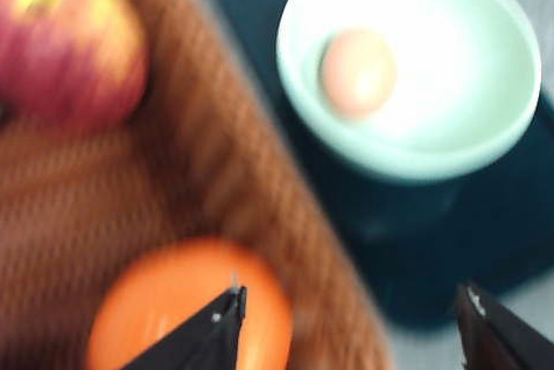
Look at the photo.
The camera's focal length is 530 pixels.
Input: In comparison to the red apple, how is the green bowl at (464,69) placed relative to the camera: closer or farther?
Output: farther
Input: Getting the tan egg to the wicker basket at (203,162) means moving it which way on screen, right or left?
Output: left
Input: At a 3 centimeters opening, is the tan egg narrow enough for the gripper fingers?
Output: No.
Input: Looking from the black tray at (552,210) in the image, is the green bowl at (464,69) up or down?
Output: up
